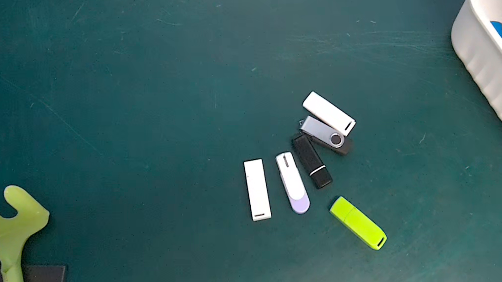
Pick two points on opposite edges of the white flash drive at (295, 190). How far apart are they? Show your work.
Physical size ≈ 5.8 cm
Edges: (281, 153), (303, 212)
Apparent size = √((303 - 281)² + (212 - 153)²) = 63 px
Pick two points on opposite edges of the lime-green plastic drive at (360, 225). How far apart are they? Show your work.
Physical size ≈ 5.8 cm
Edges: (334, 202), (383, 244)
Apparent size = √((383 - 334)² + (244 - 202)²) = 65 px
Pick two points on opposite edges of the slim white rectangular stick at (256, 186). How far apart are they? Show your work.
Physical size ≈ 5.5 cm
Edges: (252, 159), (262, 219)
Apparent size = √((262 - 252)² + (219 - 159)²) = 61 px
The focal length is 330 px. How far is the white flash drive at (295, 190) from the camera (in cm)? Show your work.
Distance from the camera = focal length · physical size / apparent size = 330 · 5.8 / 63 = 30.4 cm
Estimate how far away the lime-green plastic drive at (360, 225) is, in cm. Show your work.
Distance from the camera = focal length · physical size / apparent size = 330 · 5.8 / 65 = 29.4 cm
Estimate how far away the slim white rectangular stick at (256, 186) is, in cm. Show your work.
Distance from the camera = focal length · physical size / apparent size = 330 · 5.5 / 61 = 29.8 cm
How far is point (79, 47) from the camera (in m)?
0.352
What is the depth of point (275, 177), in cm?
32.4
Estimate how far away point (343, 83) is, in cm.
35.4
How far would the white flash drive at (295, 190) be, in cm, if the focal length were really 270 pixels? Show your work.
Distance from the camera = focal length · physical size / apparent size = 270 · 5.8 / 63 = 24.9 cm
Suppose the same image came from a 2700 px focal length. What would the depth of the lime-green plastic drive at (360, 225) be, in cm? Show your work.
Distance from the camera = focal length · physical size / apparent size = 2700 · 5.8 / 65 = 240.9 cm
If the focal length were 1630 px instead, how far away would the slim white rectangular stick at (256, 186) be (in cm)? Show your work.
Distance from the camera = focal length · physical size / apparent size = 1630 · 5.5 / 61 = 147.0 cm
